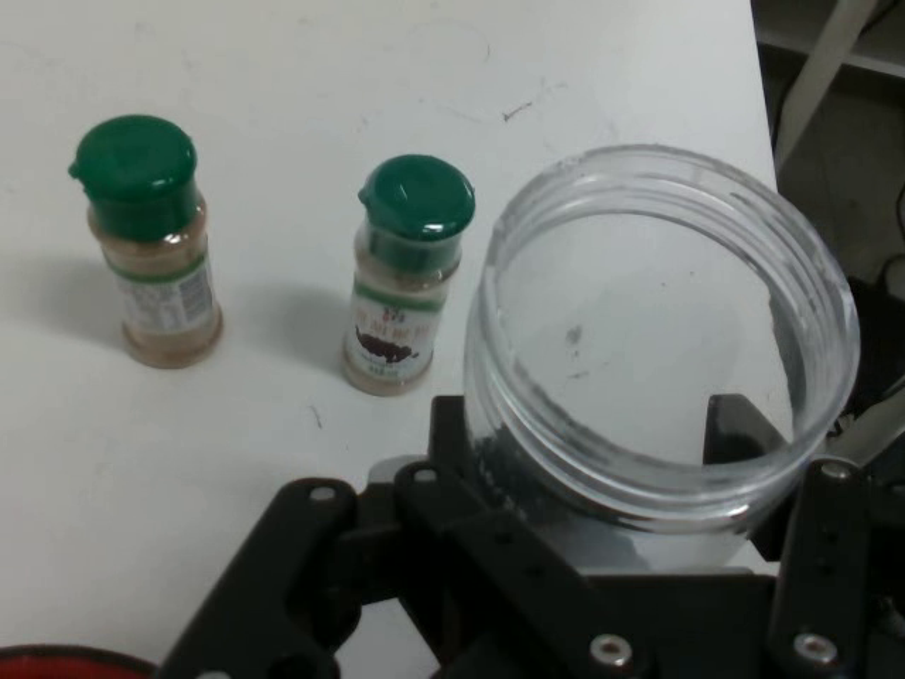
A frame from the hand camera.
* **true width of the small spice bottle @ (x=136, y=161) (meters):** 0.035
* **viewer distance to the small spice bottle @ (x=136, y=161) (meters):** 0.270
